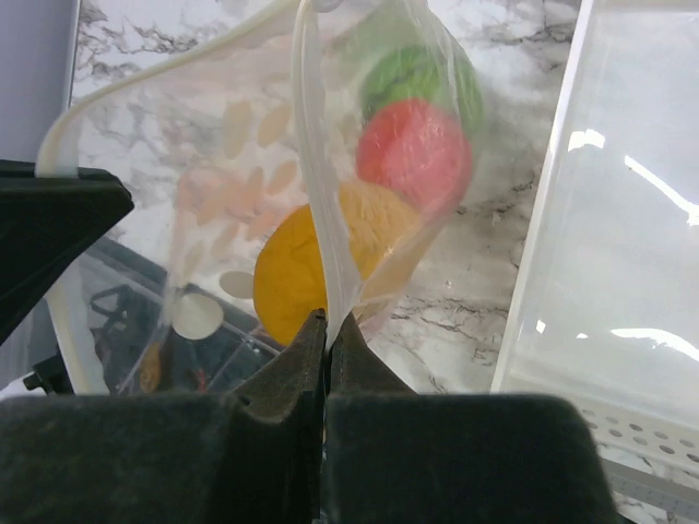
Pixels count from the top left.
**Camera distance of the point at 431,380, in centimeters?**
roughly 36.7 centimeters

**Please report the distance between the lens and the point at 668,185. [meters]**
roughly 0.278 meters

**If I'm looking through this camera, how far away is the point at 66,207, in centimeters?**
roughly 13.2 centimeters

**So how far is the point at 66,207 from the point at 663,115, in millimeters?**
roughly 333 millimeters

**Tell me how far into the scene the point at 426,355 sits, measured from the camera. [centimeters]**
roughly 36.6 centimeters

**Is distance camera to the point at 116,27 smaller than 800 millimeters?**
yes

